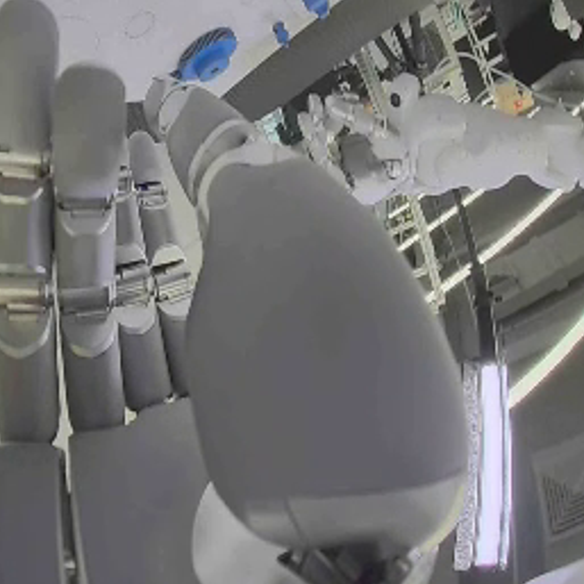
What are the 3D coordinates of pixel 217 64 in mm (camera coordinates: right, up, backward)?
(-61, 157, -229)

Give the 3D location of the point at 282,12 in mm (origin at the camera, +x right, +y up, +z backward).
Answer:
(0, 216, -249)

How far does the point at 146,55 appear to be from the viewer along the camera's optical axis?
18.6cm

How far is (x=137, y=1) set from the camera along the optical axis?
12.8cm

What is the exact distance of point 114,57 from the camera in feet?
0.524

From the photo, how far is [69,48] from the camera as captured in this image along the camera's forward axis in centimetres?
12.1

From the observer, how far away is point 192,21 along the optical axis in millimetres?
182

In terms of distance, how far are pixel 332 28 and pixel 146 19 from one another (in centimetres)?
33.1

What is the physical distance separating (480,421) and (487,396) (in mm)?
48

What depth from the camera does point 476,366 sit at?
66.5 cm

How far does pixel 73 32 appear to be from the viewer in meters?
0.114

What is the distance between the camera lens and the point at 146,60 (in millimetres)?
190

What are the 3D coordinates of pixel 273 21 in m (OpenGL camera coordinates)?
(-0.010, 0.216, -0.258)

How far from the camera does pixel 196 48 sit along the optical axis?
0.685 feet
